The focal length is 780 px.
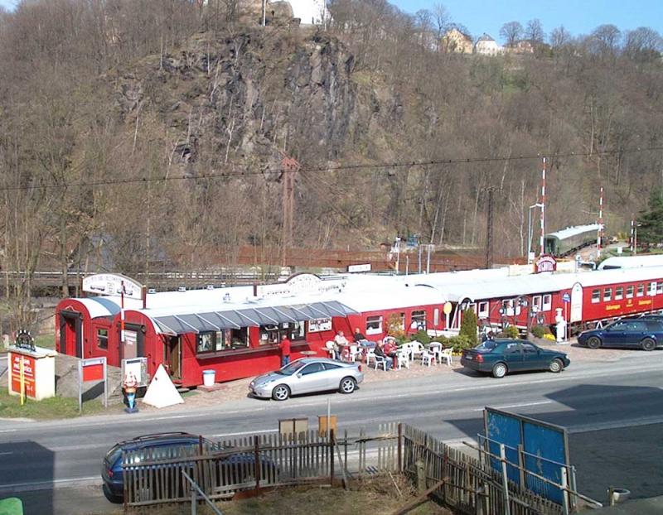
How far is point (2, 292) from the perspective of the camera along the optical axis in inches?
1940

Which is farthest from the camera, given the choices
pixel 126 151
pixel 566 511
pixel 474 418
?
pixel 126 151

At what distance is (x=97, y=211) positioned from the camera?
49531 millimetres

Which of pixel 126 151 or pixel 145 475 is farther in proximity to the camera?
pixel 126 151

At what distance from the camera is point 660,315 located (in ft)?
136

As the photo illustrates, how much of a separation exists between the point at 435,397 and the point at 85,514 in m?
13.4

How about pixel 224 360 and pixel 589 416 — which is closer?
pixel 589 416

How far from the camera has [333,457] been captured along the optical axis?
1469 cm

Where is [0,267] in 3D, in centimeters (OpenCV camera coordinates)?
(-2016, 58, 4756)

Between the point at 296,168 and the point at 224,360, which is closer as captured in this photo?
the point at 224,360

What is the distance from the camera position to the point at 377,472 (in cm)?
1515

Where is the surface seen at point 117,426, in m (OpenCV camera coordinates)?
(-5.81, 4.60, 21.19)

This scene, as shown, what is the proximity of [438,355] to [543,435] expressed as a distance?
18.9m

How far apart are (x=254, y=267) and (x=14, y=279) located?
21576 millimetres

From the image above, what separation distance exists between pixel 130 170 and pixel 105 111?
25.2 m

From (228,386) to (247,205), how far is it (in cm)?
4226

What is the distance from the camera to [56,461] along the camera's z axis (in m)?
17.4

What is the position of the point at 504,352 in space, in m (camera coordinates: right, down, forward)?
(6.18, 3.39, 27.94)

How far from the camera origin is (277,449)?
46.8 feet

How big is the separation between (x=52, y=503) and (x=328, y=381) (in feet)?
38.7

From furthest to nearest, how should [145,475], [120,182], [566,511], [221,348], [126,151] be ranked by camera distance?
[126,151] > [120,182] > [221,348] > [145,475] > [566,511]

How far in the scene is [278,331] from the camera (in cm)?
2895

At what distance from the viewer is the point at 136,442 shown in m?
14.4
